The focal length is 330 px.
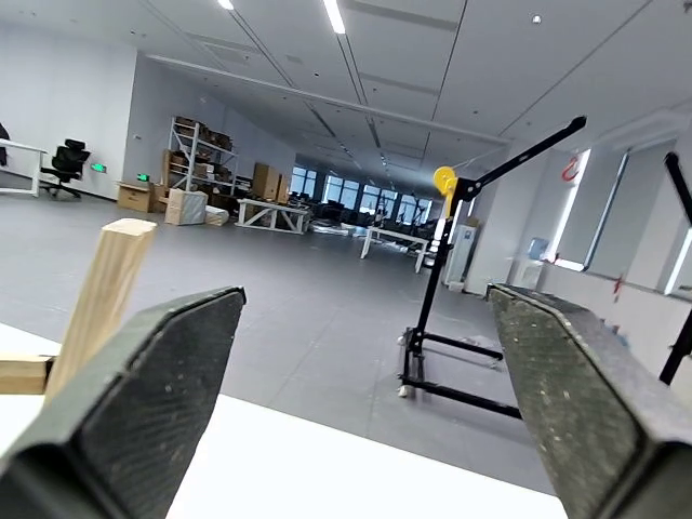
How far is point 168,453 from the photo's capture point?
65 mm

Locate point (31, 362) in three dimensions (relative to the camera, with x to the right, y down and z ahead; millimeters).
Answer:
(-202, 54, 201)

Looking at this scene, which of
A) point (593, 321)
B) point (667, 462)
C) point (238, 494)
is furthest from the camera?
point (238, 494)

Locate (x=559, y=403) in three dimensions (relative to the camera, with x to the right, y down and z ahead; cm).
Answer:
(4.1, 2.7, 6.8)

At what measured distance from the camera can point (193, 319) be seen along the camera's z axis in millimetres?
73

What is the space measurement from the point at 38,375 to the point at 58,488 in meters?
0.227

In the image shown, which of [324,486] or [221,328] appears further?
[324,486]

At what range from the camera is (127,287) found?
207mm

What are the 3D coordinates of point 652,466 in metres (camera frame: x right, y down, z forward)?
(0.044, 0.029, 0.048)

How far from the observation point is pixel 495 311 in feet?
0.326

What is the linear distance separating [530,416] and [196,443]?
0.261 ft

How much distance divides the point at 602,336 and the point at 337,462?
380 mm

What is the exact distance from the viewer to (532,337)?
79mm

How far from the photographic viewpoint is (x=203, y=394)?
0.079 metres

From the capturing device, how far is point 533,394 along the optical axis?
7.8 centimetres

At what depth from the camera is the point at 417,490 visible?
364mm

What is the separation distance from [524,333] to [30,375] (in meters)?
0.277

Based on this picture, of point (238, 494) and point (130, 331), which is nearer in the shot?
point (130, 331)

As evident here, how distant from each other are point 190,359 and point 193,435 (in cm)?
1.8

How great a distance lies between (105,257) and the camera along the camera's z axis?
0.193 meters

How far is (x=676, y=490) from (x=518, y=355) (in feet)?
0.137

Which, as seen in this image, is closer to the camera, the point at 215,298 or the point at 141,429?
the point at 141,429

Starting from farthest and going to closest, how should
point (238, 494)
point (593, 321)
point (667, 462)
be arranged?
point (238, 494), point (593, 321), point (667, 462)
